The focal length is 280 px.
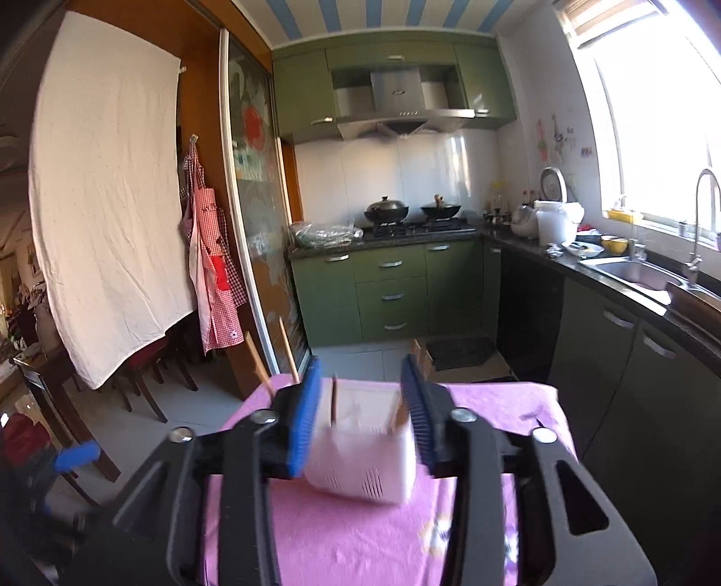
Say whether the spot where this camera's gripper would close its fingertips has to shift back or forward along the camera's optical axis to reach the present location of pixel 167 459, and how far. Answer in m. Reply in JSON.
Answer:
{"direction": "back", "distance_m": 0.075}

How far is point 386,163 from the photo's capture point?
2029 mm

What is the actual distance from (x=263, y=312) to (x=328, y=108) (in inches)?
55.50

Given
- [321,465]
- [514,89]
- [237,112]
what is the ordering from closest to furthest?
1. [321,465]
2. [237,112]
3. [514,89]

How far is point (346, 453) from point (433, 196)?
7.140ft

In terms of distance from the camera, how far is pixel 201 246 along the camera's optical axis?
44.48 inches

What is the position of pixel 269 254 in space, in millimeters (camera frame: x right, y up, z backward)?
(-506, 243, -1516)

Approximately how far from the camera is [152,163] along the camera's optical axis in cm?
87.1

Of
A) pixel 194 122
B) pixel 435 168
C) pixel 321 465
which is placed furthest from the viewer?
pixel 435 168

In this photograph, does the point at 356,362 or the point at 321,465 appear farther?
the point at 356,362

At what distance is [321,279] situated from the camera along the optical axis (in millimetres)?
1821

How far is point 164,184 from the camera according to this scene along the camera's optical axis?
981 millimetres

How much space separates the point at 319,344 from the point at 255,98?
5.807 feet

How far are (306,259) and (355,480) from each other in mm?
1611

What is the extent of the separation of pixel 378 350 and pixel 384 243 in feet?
2.574

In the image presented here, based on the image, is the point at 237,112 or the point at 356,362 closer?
the point at 237,112

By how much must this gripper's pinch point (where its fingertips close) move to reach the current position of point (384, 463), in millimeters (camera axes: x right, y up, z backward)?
(24, -125, -107)

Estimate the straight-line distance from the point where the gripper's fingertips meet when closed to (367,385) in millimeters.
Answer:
167

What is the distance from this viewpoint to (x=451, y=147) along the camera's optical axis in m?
1.962

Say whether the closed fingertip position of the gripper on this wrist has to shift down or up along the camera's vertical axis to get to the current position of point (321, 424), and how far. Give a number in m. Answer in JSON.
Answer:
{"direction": "down", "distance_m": 0.082}

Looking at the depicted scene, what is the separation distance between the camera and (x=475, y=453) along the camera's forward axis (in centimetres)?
6.4

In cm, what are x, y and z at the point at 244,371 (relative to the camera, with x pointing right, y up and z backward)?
(-64.2, -41.6, -144.1)

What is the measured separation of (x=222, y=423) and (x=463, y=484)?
1728 millimetres

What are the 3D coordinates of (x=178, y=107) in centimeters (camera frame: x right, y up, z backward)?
(-95.5, 101.2, -98.1)

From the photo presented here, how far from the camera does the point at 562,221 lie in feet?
3.197

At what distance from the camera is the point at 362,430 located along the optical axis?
0.225 meters

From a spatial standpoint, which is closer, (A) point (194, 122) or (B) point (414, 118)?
(A) point (194, 122)
